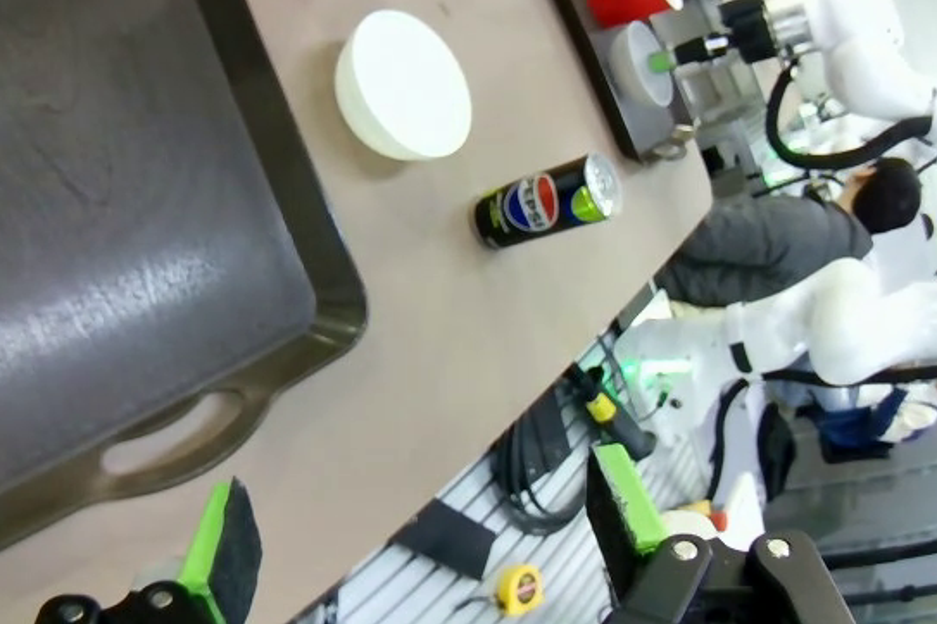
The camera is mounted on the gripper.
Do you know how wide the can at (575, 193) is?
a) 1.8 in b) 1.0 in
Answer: a
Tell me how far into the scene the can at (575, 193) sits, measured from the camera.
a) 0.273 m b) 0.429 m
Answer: b
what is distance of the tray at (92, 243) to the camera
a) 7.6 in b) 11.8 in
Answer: b
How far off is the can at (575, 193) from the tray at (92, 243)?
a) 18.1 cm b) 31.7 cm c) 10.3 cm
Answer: b
